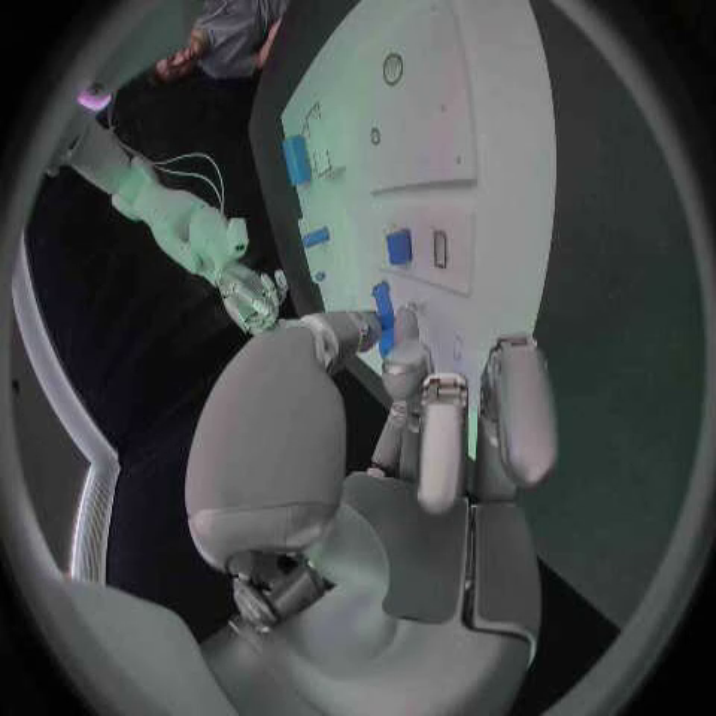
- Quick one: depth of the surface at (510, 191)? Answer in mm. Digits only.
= 87
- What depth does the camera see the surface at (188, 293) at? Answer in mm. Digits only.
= 692
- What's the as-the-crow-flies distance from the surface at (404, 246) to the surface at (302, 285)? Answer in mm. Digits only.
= 468
